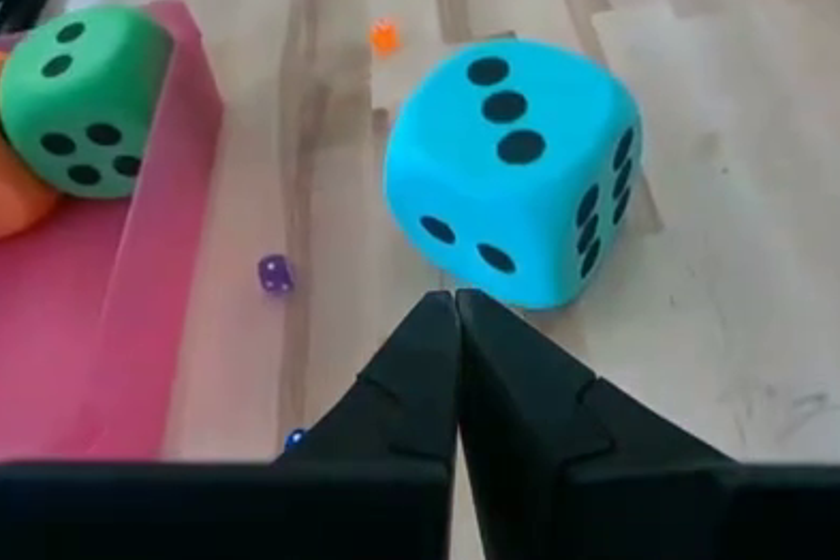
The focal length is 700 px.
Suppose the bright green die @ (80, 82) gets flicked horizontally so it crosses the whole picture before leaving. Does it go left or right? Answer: right
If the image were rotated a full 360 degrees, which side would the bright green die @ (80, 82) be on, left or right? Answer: left
